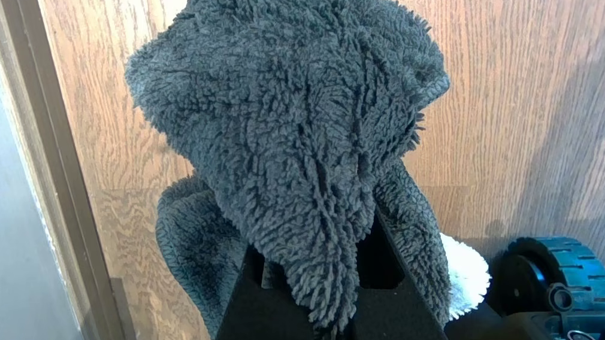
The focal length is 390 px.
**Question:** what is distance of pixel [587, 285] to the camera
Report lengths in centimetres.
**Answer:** 44.6 centimetres

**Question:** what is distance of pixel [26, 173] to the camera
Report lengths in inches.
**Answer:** 15.8 inches

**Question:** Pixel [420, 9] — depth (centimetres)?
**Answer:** 44.2 centimetres

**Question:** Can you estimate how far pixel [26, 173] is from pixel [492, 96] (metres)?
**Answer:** 0.534 metres

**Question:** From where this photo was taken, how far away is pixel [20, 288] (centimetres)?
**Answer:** 38.8 centimetres

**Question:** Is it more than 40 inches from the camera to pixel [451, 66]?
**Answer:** No

